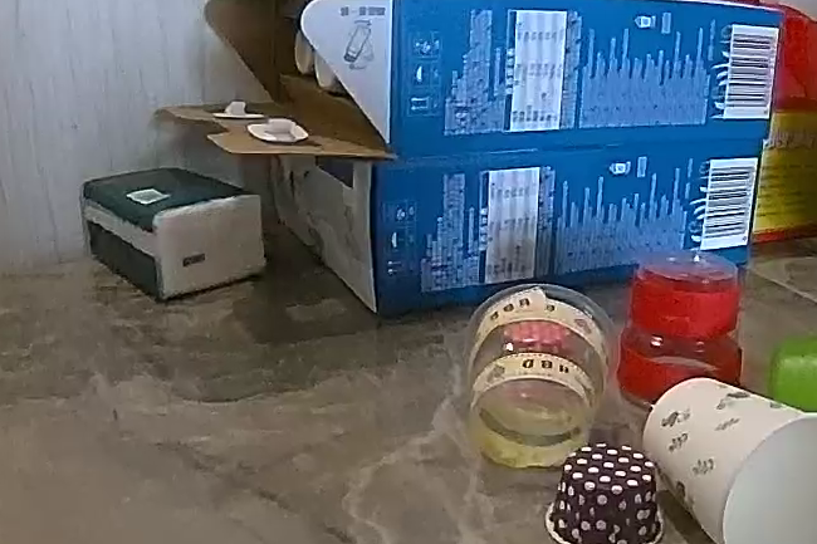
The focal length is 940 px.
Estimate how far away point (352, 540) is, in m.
0.379
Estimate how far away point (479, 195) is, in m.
0.582
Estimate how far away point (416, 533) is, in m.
0.386
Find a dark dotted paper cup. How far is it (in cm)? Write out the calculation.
Position in the image: (608, 490)
Endpoints: (553, 501), (657, 501)
Apparent span = 657 − 553 = 104 px
Real span ≈ 4.2 cm
Distance = focal length × real span / apparent span = 940 × 4.2 / 104 = 38.0 cm
